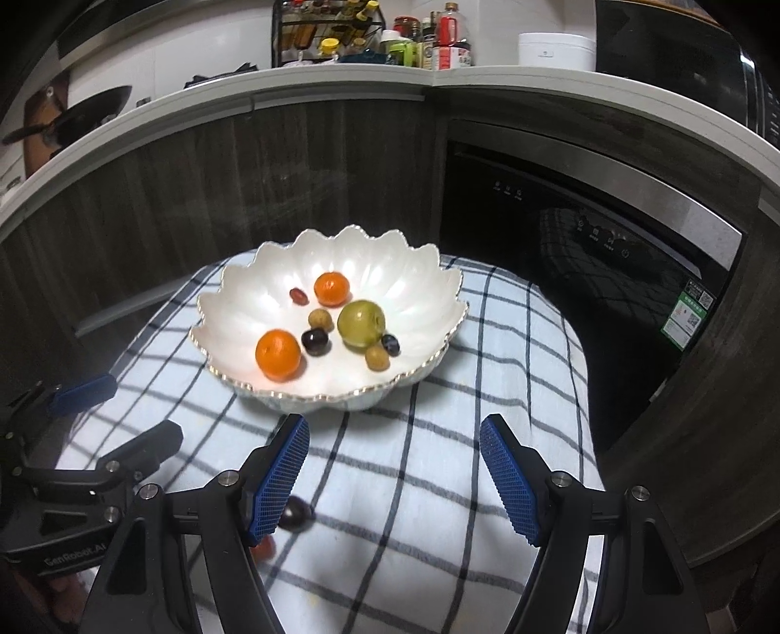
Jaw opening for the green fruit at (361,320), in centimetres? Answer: About 4.7 centimetres
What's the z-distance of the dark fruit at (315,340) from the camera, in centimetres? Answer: About 29.3 centimetres
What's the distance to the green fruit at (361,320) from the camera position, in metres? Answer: About 0.285 metres
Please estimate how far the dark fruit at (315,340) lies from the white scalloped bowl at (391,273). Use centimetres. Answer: About 14.2 centimetres
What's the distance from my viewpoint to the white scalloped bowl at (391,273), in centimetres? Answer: About 38.1 centimetres
